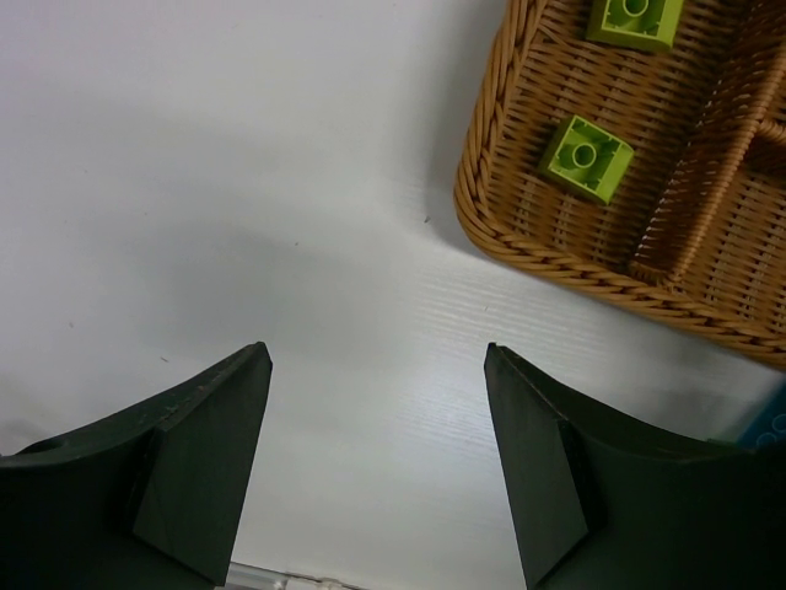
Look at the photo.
<question>To put the brown woven wicker tray at (x=685, y=248) at the green lego at (x=585, y=159), which way in the frame must it move? Answer with up or down.</question>
<answer>Up</answer>
<question>With the wrist camera held in place, toward which side should the brown woven wicker tray at (x=685, y=248) be moved to centre it horizontally in the image?</question>
<answer>Left</answer>
<question>Is the 7.9cm finger gap too small to fit the green lego at (x=585, y=159)? (yes/no)</question>
<answer>No</answer>
